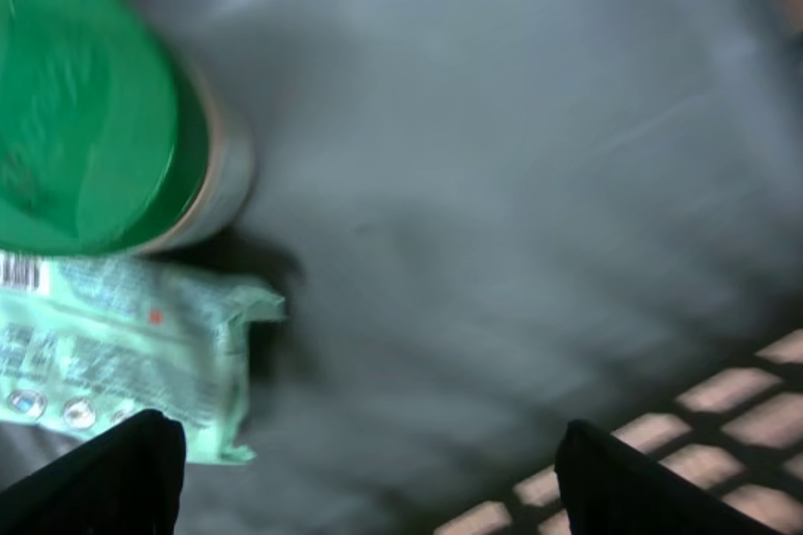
Hey, is the white barcode label within 310 mm of your fingertips right now? Answer yes or no.
Answer: yes
